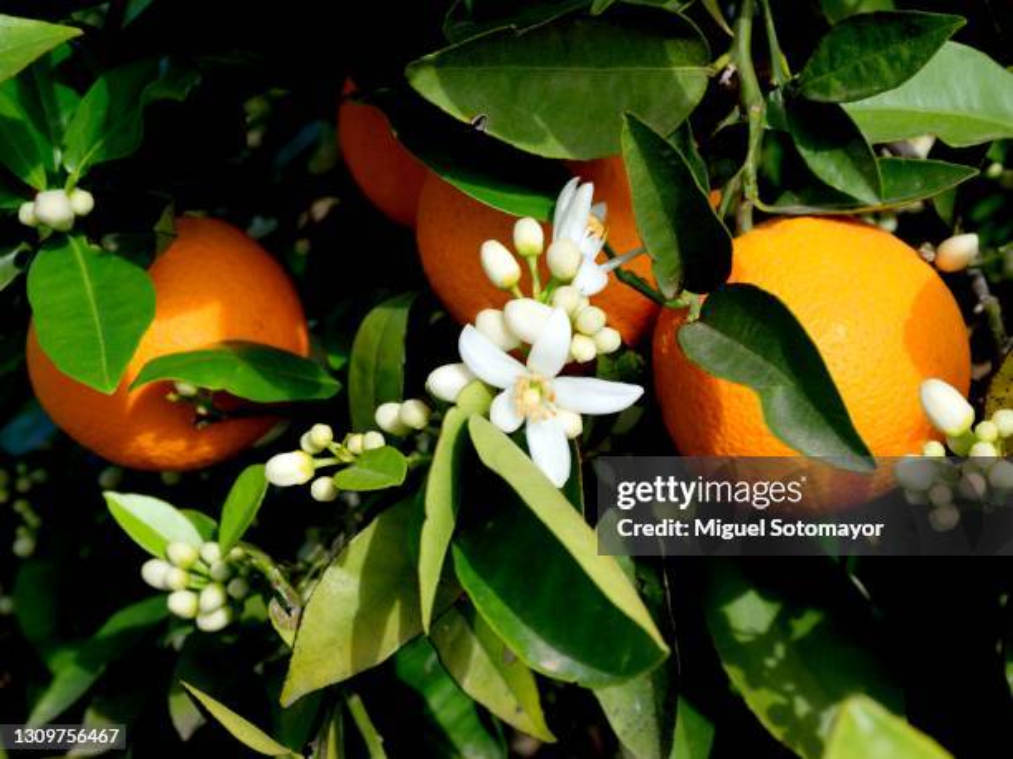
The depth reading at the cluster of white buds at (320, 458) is 16.2 in.
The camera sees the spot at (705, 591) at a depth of 16.2 in.
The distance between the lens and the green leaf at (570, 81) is 15.0 in.
